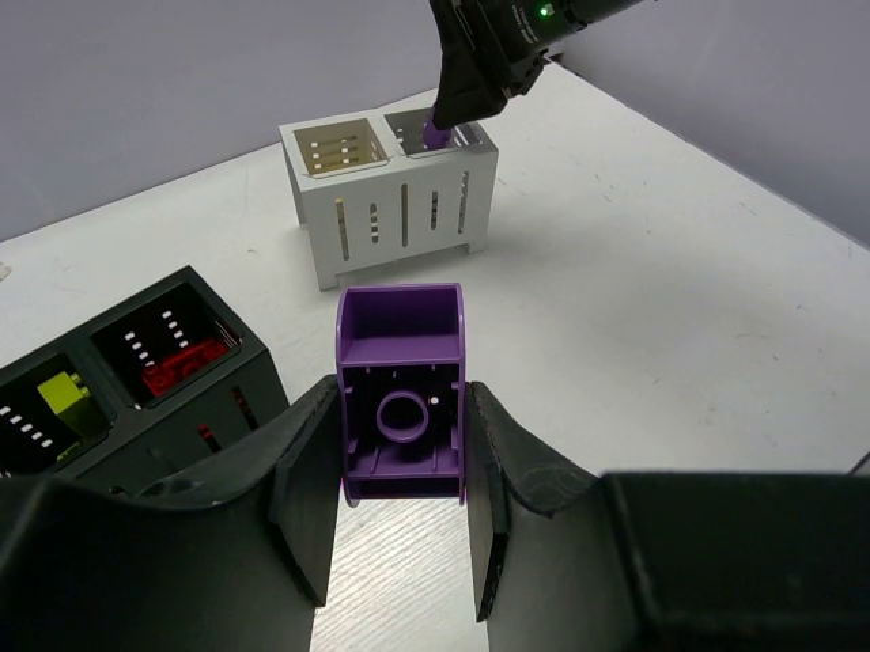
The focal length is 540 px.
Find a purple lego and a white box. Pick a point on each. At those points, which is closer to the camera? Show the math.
Purple lego: at (400, 333), depth ≈ 15.3 cm
White box: at (378, 200), depth ≈ 49.6 cm
Compare the depths: 15.3 < 49.6
Closer to the camera: purple lego
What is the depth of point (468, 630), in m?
0.377
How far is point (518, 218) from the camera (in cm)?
63.7
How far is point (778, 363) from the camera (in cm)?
51.9
